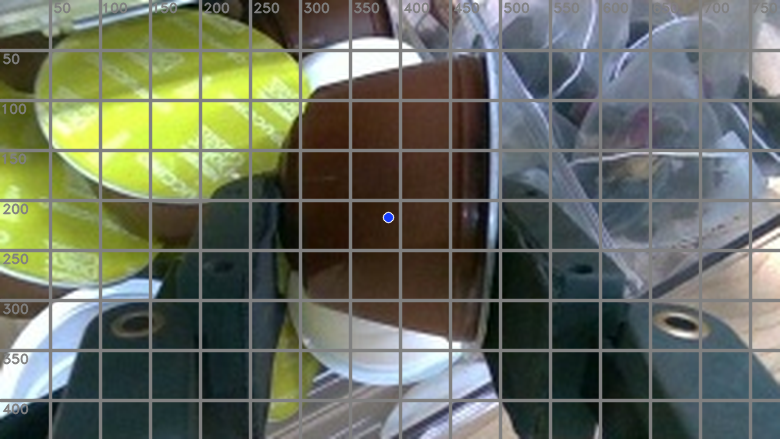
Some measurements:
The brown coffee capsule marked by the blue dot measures 3 cm across.
